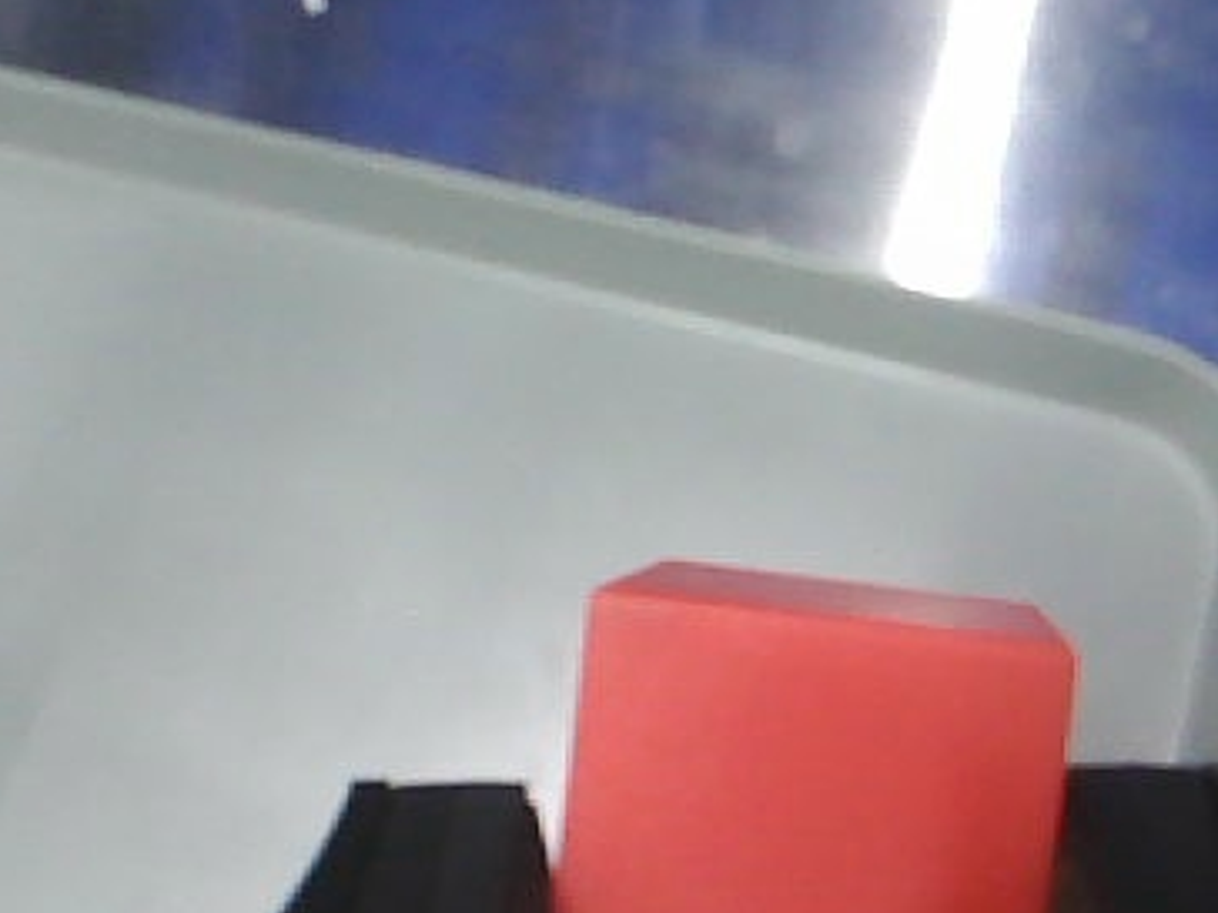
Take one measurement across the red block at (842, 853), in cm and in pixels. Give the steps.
True size ≈ 3.2 cm
Edge pixels: (568, 820), (1050, 879)
Size in pixels = √((1050 − 568)² + (879 − 820)²) = 486 px
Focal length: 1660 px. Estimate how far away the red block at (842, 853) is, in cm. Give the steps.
Depth = focal length × true size / size in pixels = 1660 × 3.2 / 486 = 10.9 cm
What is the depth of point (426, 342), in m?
0.310
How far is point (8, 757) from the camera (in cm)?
28.4
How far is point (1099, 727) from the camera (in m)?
0.276
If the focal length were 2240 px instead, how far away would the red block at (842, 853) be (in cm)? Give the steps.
Depth = focal length × true size / size in pixels = 2240 × 3.2 / 486 = 14.7 cm
